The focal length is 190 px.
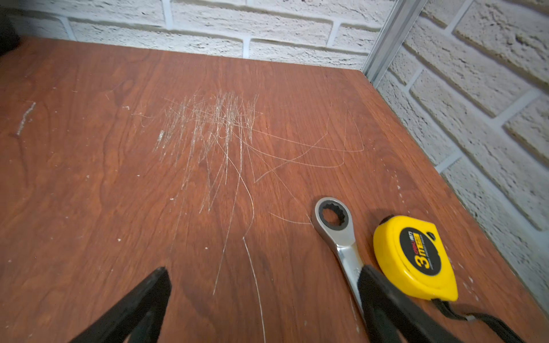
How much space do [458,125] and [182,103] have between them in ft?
1.22

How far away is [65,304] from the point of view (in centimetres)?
12.1

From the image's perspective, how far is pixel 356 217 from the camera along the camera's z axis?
0.19m

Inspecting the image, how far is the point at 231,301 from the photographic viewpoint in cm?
13.3

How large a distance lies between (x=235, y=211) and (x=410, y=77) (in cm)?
37.9

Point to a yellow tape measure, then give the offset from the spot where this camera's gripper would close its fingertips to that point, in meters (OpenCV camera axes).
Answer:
[415,258], offset (0.119, 0.016, 0.059)

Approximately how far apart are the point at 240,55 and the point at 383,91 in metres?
0.30

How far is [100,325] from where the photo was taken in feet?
0.21

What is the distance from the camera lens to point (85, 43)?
30.4 centimetres

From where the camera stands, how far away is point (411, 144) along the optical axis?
10.65 inches

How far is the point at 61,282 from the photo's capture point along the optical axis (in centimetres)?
12.7

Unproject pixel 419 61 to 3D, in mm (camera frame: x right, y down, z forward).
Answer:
(261, -169, 325)

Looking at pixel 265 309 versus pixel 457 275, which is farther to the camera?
pixel 457 275

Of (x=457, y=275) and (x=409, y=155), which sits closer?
(x=457, y=275)

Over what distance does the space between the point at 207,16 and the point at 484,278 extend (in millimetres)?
449

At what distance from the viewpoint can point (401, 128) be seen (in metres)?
0.29

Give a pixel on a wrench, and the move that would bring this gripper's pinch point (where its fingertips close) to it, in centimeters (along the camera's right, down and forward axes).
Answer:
(339, 234), offset (6.3, 0.3, 7.1)

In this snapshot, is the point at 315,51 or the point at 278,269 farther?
the point at 315,51

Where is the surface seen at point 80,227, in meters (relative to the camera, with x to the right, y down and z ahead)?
(-0.142, 0.042, 0.148)
